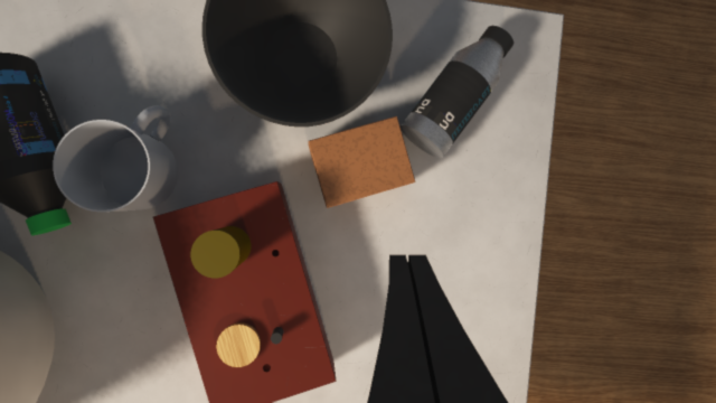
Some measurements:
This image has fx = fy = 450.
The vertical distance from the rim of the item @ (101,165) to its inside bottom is 0.074 m.
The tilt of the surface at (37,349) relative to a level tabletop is 78°.
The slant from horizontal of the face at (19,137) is 32°.
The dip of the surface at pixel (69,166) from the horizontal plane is 90°.
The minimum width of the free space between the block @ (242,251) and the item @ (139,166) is 0.014 m.
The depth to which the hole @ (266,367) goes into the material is 0.004 m.
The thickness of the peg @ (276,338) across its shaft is 0.009 m.
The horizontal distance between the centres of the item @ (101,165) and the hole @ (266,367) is 0.209 m.
